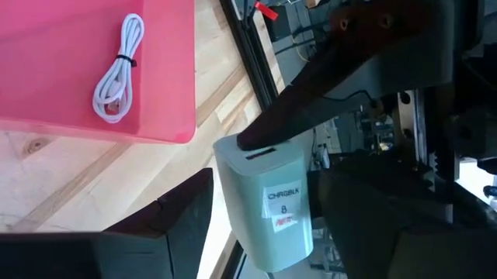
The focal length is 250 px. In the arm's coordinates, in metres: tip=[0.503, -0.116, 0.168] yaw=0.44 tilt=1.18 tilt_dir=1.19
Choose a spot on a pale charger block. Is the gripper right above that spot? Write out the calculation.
Pale charger block: pixel (273, 203)
Where the gripper would land: (58, 198)
Error right in the image ≈ -0.017 m, ignoring height (the point only appears right of the landing spot because of the viewpoint)
Error up in the image ≈ -0.011 m
Image right, in the arm's axes = (cos(yaw), sin(yaw)) = (cos(0.44), sin(0.44)) = (0.905, 0.426)
Image up, in the arm's axes = (-sin(yaw), cos(yaw)) = (-0.426, 0.905)
Move = error right × image right + error up × image up = -0.017 × (0.905, 0.426) + (-0.011) × (-0.426, 0.905) = (-0.011, -0.017) m
New position = tip + move = (0.503, -0.116) + (-0.011, -0.017) = (0.492, -0.133) m
Distance to move = √((-0.011)² + (-0.017)²) = 0.02025 m
Lined up (within 0.02 m)? 0.02025 ≥ 0.02, so no
